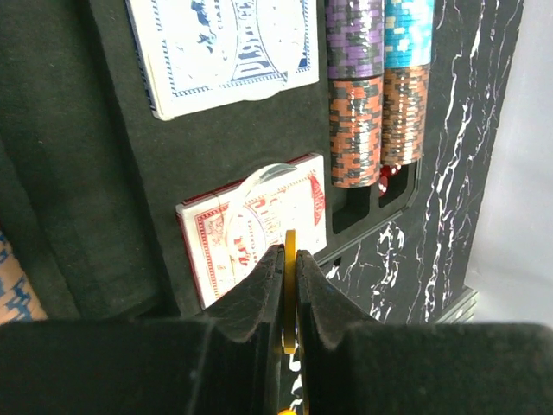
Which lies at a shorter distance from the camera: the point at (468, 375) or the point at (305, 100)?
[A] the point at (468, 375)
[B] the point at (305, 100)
[A] the point at (468, 375)
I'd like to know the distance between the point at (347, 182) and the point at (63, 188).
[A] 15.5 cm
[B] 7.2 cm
[A] 15.5 cm
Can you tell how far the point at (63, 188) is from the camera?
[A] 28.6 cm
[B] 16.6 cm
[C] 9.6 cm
[B] 16.6 cm
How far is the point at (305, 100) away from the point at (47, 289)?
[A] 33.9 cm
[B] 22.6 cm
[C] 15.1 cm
[C] 15.1 cm
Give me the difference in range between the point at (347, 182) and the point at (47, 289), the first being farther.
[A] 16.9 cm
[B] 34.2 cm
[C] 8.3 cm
[C] 8.3 cm
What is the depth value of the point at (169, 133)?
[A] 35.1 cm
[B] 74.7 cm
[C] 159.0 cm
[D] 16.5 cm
[D] 16.5 cm
